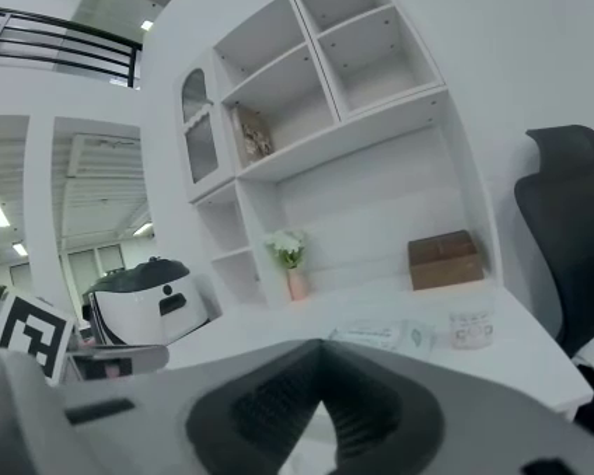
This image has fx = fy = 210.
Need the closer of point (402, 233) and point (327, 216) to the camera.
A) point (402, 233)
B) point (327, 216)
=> A
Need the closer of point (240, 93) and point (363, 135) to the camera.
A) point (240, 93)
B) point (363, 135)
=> B
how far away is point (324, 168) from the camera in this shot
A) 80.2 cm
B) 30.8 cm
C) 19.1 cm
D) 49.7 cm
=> A
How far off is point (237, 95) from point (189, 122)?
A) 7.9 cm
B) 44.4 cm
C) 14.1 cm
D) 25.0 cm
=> D
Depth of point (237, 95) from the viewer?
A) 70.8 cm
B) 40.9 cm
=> A
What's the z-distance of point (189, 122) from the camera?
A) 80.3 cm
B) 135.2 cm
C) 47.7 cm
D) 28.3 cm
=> A
